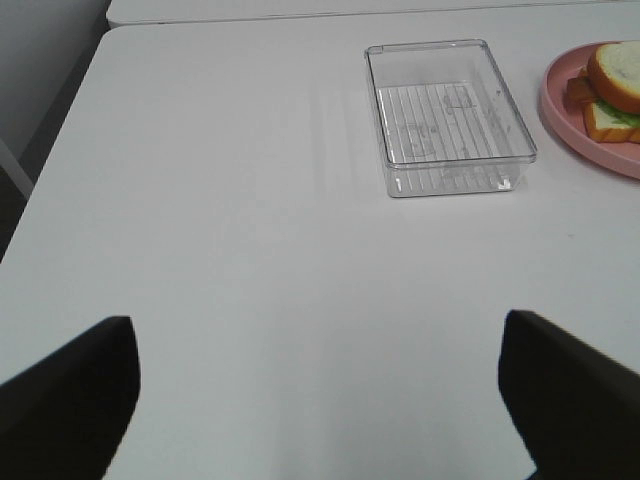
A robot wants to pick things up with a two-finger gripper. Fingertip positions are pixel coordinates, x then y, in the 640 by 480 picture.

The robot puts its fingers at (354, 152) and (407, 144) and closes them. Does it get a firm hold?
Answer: Yes

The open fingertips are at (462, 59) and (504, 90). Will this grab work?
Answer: No

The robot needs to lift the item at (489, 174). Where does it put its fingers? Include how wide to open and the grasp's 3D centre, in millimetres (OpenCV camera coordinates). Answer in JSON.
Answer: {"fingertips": [[480, 130], [531, 123]], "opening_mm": 52, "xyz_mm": [187, -90, 493]}

